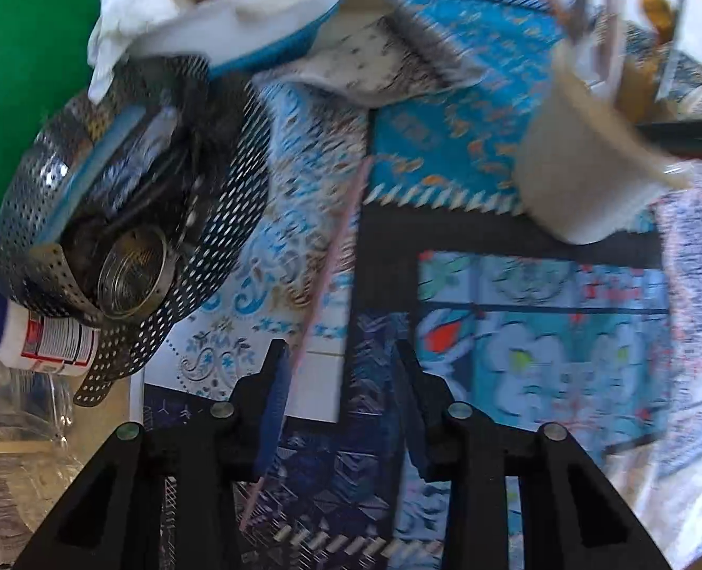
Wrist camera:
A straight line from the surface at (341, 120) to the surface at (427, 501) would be 9.3 inches long.
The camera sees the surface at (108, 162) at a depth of 5.2 inches.
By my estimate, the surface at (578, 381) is 5.6 inches from the camera.
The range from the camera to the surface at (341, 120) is 7.9 inches.
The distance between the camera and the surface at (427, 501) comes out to 5.4 inches.
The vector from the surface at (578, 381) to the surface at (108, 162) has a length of 11.3 inches.
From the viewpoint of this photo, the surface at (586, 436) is 5.3 inches away.
